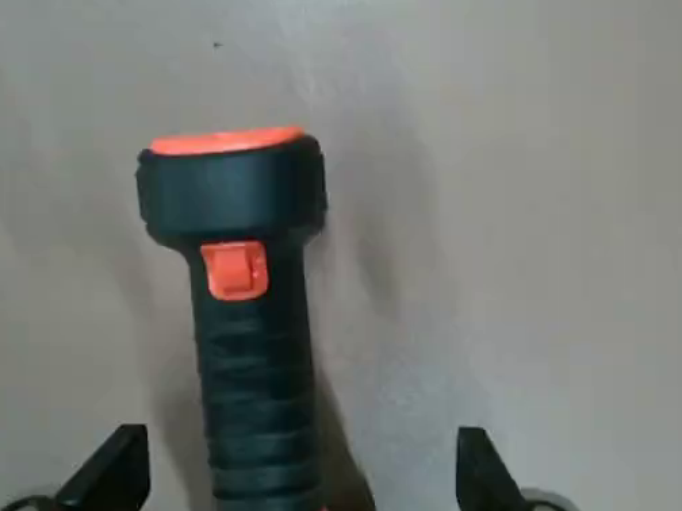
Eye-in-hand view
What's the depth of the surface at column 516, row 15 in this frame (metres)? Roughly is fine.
around 0.18 metres
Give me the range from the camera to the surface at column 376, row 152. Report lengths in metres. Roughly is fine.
around 0.19 metres
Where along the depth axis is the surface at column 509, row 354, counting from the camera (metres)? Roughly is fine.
around 0.20 metres
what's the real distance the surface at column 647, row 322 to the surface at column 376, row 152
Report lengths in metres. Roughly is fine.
around 0.13 metres
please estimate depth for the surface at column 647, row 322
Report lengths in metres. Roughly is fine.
around 0.20 metres
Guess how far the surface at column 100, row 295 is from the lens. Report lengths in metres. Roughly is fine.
around 0.19 metres
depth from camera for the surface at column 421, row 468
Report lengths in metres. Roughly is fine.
around 0.21 metres
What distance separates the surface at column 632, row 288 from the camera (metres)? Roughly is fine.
around 0.20 metres
